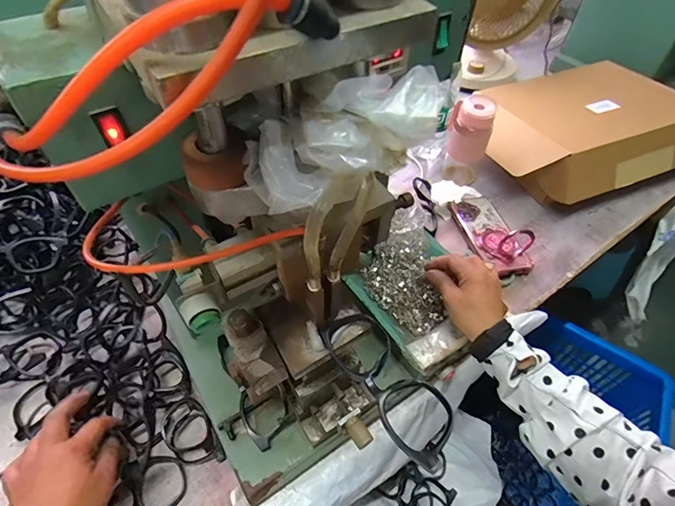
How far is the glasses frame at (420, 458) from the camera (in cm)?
30.6
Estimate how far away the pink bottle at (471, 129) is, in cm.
69.6
